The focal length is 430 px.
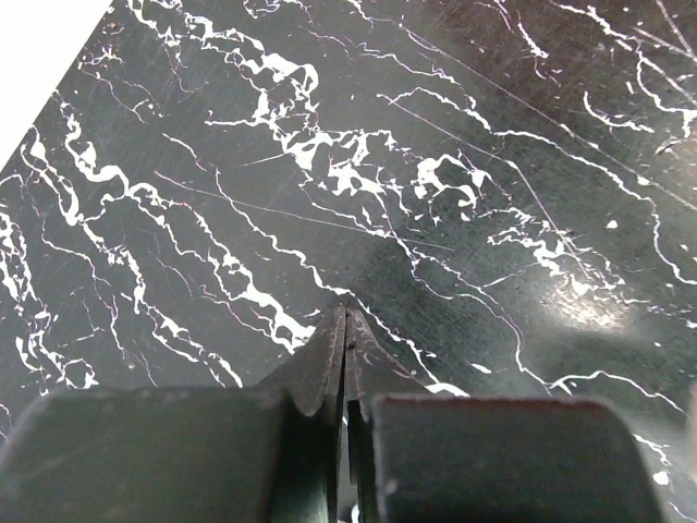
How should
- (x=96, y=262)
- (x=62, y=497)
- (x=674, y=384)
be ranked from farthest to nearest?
(x=96, y=262) > (x=674, y=384) > (x=62, y=497)

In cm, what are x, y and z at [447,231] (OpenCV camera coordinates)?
(5.7, -2.0, 24.8)

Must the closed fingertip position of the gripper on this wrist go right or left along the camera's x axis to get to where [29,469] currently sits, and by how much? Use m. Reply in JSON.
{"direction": "left", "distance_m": 0.021}

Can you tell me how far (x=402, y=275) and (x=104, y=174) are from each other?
0.26m

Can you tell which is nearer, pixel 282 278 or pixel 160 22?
pixel 282 278

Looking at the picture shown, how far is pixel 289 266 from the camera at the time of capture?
0.28m

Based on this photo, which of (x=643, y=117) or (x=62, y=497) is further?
(x=643, y=117)

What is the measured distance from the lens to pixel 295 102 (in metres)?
0.29

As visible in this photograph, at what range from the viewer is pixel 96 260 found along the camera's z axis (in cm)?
33.2

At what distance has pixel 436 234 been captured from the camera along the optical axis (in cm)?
25.0

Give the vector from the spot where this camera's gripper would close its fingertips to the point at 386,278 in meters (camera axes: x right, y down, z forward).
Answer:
(0.024, -0.012, 0.107)

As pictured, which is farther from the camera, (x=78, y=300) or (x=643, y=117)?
(x=78, y=300)

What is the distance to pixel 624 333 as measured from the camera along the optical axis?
214 mm

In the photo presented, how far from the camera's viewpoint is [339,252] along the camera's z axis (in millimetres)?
268

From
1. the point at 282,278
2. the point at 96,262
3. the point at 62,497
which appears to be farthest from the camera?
the point at 96,262

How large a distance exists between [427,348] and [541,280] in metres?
0.07

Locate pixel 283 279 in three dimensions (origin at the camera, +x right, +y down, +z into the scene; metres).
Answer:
(-0.043, 0.009, 0.278)

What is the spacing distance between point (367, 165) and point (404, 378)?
0.657 ft

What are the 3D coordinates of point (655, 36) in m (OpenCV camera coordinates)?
(0.162, -0.122, 0.224)

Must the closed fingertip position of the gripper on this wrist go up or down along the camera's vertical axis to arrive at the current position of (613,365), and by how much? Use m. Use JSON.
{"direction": "down", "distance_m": 0.032}

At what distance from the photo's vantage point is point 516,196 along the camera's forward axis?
0.780 ft

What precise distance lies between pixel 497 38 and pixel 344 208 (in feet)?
0.45

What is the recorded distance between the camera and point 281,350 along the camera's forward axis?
0.27 m

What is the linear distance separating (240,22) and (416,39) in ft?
0.45

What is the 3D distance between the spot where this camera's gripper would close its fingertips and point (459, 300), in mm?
113

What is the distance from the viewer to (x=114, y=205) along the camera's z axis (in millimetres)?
332

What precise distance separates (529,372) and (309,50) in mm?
248
